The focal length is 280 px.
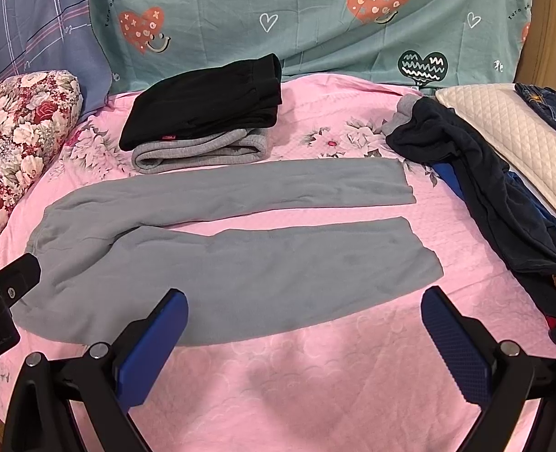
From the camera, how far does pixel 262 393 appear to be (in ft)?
0.684

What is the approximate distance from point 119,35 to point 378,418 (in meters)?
0.931

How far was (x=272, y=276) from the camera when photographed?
30.1 cm

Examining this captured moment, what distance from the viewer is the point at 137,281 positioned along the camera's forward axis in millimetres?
298

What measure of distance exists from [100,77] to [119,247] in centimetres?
54.9

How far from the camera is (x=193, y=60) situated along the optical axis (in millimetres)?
614

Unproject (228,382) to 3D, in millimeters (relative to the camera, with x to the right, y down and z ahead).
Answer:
(-46, 137, 216)

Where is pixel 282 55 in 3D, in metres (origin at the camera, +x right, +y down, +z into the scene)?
(0.001, -0.400, 0.578)

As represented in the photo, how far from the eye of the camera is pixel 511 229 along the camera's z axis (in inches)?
11.57

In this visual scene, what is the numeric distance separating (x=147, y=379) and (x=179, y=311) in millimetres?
35

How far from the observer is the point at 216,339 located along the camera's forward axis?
0.819 ft

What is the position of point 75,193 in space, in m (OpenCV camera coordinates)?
(-0.350, -0.048, 0.389)

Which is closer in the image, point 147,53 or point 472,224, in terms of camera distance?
point 472,224

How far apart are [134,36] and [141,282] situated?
65.3 centimetres

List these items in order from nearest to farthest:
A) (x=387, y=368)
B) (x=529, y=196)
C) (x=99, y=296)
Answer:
(x=387, y=368) → (x=99, y=296) → (x=529, y=196)

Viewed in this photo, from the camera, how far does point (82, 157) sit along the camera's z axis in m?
0.503

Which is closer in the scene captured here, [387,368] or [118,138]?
[387,368]

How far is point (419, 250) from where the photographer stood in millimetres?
313

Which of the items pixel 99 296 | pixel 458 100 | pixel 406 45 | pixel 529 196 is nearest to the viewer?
pixel 99 296

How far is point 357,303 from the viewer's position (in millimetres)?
273

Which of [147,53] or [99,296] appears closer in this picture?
[99,296]

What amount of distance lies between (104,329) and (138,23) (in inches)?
27.29

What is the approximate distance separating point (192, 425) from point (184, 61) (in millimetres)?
752
